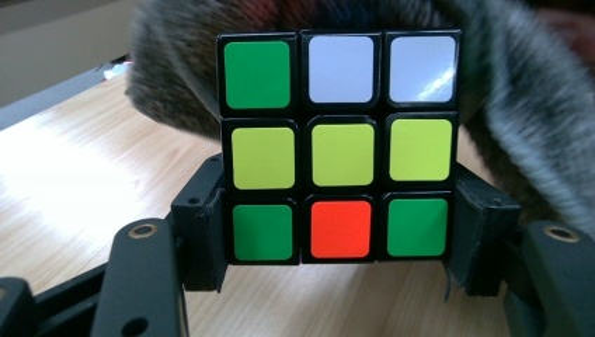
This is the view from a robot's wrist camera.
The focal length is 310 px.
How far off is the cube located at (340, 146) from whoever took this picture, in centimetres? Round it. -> 8 centimetres
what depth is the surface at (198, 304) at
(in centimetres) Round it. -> 18 centimetres
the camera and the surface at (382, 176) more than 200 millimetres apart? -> no
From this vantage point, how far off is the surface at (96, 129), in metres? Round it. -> 0.35 metres
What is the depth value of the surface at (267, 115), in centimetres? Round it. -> 8 centimetres
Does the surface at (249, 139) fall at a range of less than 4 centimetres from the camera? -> no
